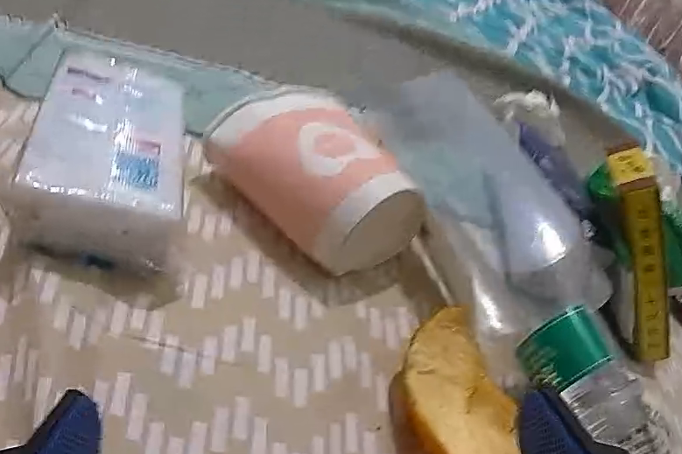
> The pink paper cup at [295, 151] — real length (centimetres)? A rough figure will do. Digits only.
10
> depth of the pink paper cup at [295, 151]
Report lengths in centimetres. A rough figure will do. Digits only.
22
